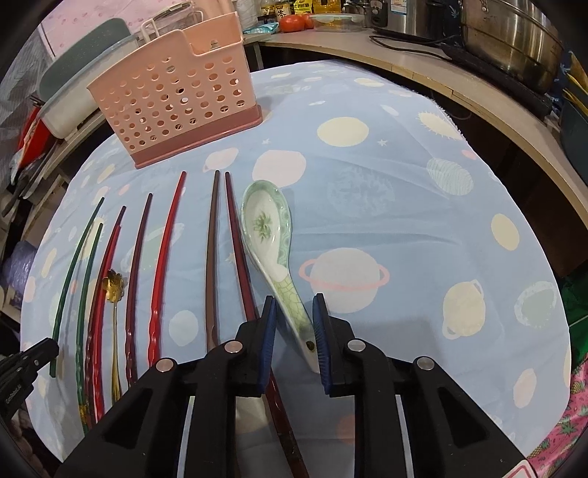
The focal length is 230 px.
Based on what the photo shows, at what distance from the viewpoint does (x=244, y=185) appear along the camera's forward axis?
0.186 metres

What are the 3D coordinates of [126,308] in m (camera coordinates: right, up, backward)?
(-0.130, -0.047, -0.136)

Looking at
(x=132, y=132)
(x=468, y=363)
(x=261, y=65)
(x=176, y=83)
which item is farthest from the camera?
(x=261, y=65)

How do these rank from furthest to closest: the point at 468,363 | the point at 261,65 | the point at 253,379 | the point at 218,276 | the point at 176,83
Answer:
the point at 261,65
the point at 176,83
the point at 218,276
the point at 468,363
the point at 253,379

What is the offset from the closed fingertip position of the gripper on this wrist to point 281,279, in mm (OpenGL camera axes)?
(-10, 17, -7)

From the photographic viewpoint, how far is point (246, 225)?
0.489ft

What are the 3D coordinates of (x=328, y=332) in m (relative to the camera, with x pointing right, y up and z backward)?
(0.013, -0.033, -0.085)

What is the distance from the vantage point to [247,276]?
14.2cm

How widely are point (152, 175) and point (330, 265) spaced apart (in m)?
0.233

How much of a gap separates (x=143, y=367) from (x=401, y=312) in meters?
0.174

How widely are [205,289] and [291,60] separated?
70.0 centimetres

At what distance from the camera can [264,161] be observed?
0.198 metres

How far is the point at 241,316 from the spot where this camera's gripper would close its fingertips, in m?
0.034

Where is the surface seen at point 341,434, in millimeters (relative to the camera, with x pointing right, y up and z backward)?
(24, -98, -88)

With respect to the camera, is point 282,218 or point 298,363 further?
point 282,218

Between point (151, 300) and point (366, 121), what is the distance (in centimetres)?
26.5

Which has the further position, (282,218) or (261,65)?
(261,65)

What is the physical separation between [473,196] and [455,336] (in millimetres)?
124

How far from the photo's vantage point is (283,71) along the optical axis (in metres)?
0.356

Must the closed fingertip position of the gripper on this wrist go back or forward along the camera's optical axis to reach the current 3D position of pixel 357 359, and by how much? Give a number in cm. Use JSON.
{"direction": "back", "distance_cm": 6.1}

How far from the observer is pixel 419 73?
9.37 inches

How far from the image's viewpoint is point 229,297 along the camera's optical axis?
137 millimetres

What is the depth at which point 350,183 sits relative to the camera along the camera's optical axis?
170 mm

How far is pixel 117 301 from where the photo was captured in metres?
0.146

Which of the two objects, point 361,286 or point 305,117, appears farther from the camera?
point 305,117

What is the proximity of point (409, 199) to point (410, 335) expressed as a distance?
0.100 m

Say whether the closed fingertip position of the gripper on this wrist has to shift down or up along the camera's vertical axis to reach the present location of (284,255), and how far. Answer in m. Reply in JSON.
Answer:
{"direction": "up", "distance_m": 0.031}
